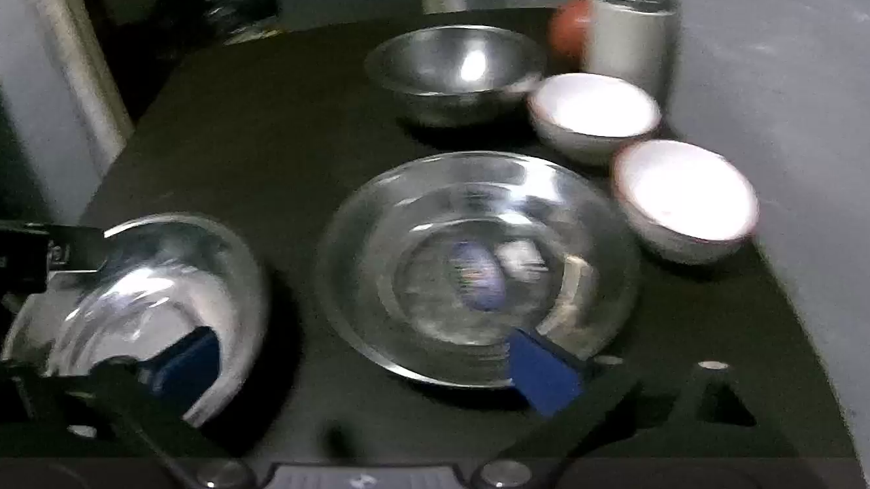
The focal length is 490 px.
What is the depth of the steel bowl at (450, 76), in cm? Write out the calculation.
Real size ≈ 12.3 cm
Opposite edges: (368, 76), (542, 76)
Size in the image = 542 - 368 = 174 px
Distance = focal length * real size / size in the image = 490 * 12.3 / 174 = 34.6 cm
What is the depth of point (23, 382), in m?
0.07
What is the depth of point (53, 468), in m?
0.05
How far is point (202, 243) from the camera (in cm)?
27.0
